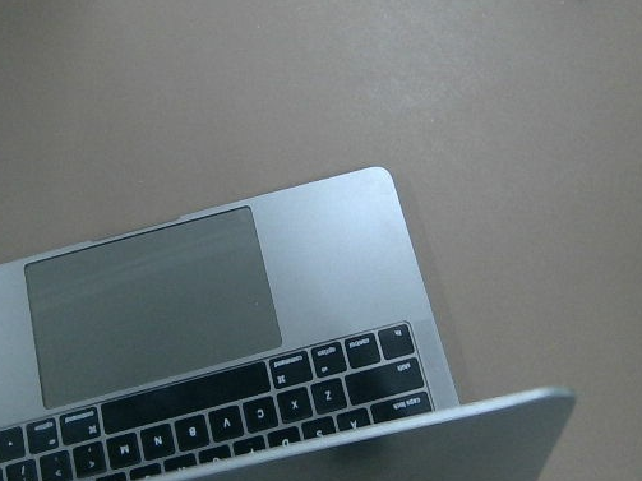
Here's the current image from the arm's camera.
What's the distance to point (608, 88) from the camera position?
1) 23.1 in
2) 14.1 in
2
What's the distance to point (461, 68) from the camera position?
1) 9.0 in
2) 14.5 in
2
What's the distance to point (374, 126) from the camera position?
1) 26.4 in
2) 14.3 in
2
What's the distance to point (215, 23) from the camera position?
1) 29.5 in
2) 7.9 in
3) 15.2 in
3
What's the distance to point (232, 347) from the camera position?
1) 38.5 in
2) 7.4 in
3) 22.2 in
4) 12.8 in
4
